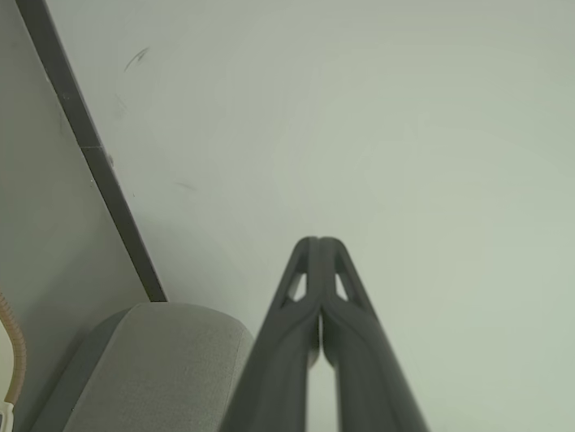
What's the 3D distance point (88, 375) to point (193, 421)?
approx. 211 mm
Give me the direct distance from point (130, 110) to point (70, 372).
approx. 471 mm
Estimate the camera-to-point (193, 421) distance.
approx. 628 mm
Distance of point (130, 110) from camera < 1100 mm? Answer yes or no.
yes
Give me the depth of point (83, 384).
approx. 685 mm
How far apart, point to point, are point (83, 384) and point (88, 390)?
approx. 20 mm
